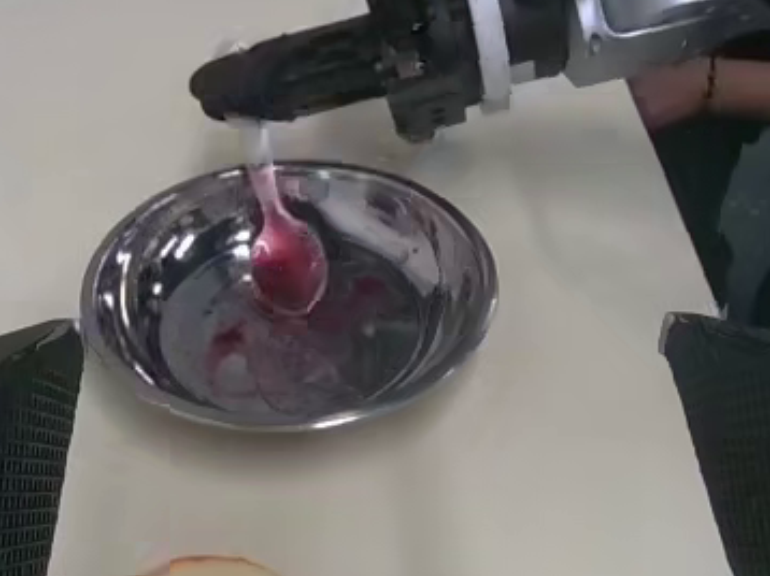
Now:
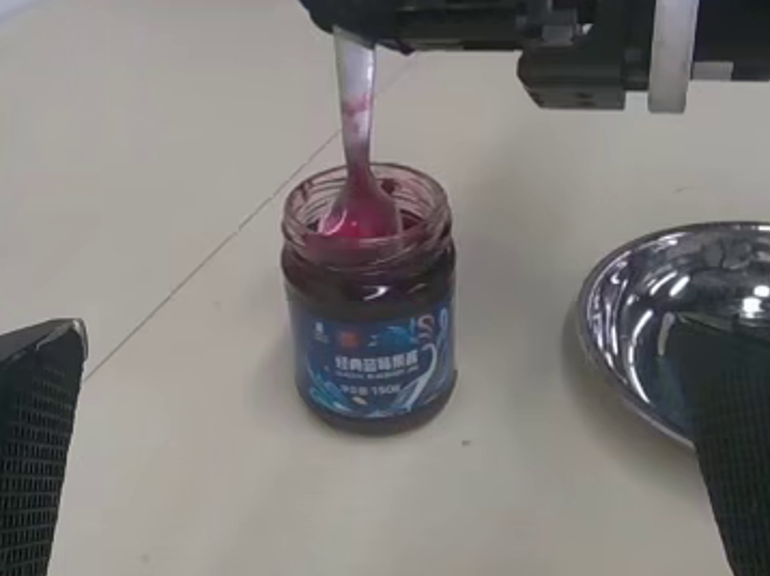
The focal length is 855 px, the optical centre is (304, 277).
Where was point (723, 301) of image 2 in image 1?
[225, 253]
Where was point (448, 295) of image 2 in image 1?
out of view
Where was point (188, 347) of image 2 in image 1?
out of view
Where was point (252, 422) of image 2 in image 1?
out of view
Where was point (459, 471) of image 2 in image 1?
out of view
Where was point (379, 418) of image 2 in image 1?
out of view
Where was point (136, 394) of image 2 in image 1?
out of view
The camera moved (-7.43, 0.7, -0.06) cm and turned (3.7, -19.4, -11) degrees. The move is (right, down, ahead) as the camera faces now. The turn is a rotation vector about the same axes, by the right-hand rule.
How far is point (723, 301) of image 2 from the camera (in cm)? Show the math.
Same point in image 1: (225, 253)
Lens distortion: small
Corrected for the turn = (225, 253) rotated by (-3.7, 19.4, 11) degrees = (518, 322)
Shift in x = 518 - 723 = -205 px
Pixels from centre = 518 - 304 = 214 px
Depth = (focal length * move right - pixels from centre * move ahead) / shift = (855 * (-7.43) - 214 * (-0.06)) / (-205) = (-6352.65 - (-12.84)) / (-205) = -6339.81 / (-205) = 30.9 cm
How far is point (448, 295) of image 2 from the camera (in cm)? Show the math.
Same point in image 1: out of view, so can't triangulate
Depth by eye ~ 26.5 cm
